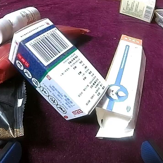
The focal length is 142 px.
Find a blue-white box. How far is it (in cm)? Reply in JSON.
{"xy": [53, 69], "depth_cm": 8.9}
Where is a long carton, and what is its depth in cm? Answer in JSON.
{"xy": [124, 86], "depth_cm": 11.9}
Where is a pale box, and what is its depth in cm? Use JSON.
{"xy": [136, 5], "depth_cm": 21.7}
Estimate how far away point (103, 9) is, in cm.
26.3
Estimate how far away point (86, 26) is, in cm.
21.4
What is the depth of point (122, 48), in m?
0.150
